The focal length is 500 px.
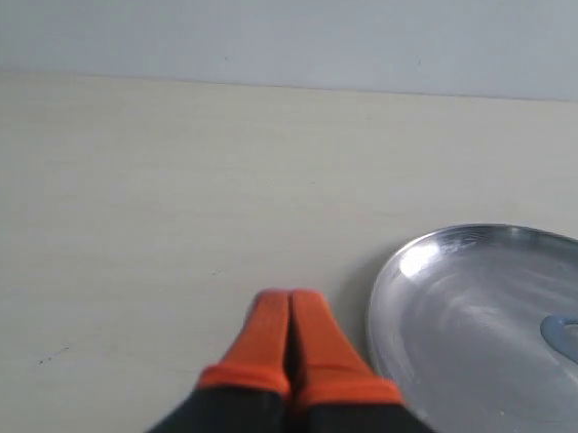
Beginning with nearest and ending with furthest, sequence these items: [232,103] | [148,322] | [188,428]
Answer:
[188,428] < [148,322] < [232,103]

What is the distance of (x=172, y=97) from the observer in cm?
60.5

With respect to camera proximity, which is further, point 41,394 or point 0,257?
point 0,257

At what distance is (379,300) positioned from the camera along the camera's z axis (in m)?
0.35

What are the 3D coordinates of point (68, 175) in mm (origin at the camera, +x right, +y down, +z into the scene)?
(-199, -37, 458)

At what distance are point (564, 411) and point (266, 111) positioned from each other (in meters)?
0.42

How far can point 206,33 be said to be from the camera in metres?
0.61

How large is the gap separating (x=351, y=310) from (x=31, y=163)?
1.067 ft

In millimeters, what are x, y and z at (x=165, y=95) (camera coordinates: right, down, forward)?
(-149, -146, 609)

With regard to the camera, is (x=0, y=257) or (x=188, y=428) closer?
(x=188, y=428)

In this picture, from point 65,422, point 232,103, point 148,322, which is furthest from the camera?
point 232,103

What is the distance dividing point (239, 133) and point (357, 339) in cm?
28.8

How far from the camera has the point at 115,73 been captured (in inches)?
24.94

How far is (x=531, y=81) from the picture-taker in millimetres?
676

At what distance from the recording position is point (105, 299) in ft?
1.14

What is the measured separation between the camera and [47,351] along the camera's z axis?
31.2 cm

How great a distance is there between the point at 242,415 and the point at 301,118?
1.773ft

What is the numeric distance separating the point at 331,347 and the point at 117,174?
1.361 feet

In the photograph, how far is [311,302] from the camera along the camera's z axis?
111mm

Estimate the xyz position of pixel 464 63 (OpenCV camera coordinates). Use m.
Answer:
(0.228, -0.200, 0.654)

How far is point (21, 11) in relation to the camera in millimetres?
580

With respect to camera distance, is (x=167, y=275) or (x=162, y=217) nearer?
(x=167, y=275)

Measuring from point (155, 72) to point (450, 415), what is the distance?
52.2 cm
